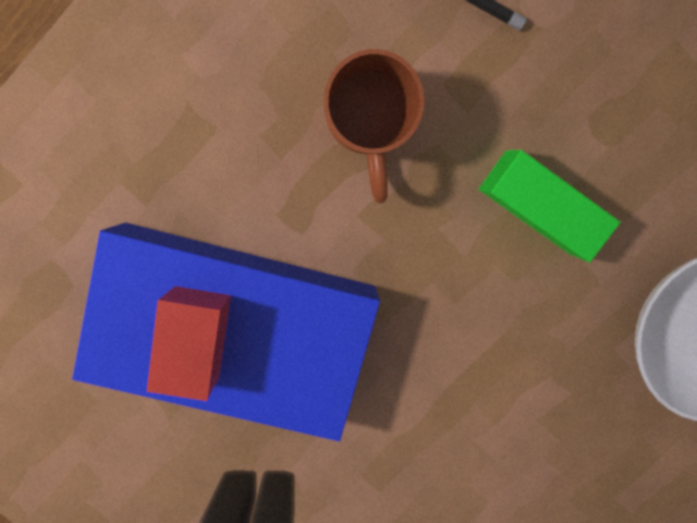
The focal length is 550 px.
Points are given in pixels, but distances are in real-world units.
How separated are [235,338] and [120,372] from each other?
9.2cm

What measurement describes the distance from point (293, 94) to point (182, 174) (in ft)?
0.362

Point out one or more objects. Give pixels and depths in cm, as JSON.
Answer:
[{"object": "box", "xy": [268, 331], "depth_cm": 41.8}, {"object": "mug", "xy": [374, 108], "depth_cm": 43.6}, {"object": "block", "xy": [187, 342], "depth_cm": 37.5}]

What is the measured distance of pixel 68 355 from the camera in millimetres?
471

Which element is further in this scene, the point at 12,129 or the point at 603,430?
the point at 603,430

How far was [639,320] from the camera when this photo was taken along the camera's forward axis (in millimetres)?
438

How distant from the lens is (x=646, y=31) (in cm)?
43.5

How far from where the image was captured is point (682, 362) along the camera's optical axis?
48.3 cm

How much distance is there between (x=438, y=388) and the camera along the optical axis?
0.486 m

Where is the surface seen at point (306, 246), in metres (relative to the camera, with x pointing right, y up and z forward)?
(-0.035, 0.012, 0.459)

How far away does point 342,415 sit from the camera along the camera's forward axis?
0.432m

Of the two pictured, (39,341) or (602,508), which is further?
(602,508)

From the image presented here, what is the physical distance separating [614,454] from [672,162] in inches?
10.35

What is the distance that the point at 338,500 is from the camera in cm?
50.3

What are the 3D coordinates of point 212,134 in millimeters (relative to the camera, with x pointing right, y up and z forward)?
(-108, 101, 440)

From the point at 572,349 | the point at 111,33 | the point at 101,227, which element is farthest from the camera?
the point at 572,349

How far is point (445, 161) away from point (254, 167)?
156 millimetres

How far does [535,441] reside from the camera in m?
0.498
